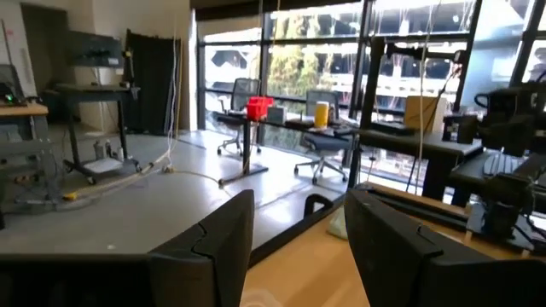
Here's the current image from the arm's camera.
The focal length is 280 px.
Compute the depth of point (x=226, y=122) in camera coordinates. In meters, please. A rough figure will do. 4.72
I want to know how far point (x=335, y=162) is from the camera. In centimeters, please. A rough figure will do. 369
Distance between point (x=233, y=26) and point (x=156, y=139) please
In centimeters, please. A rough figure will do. 225
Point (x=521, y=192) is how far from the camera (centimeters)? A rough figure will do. 62
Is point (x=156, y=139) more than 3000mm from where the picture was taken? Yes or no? Yes
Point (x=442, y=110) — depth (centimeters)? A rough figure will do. 121
